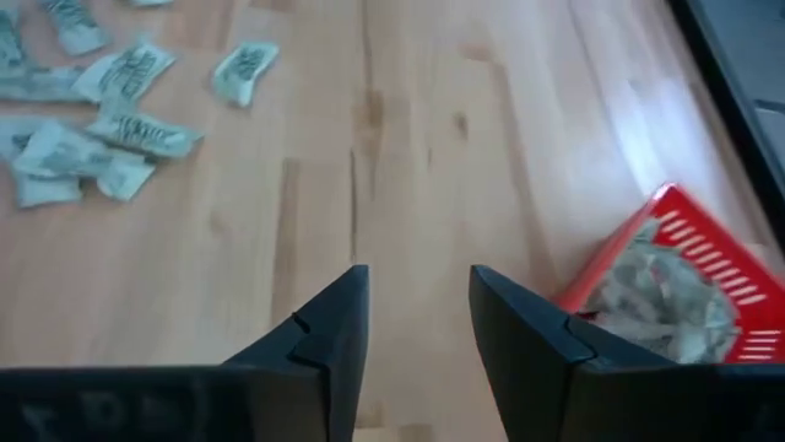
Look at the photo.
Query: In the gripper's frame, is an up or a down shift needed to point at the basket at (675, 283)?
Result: Down
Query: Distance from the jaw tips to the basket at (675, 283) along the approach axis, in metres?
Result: About 0.11 metres
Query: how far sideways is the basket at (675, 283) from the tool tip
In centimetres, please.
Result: Right by 16 centimetres
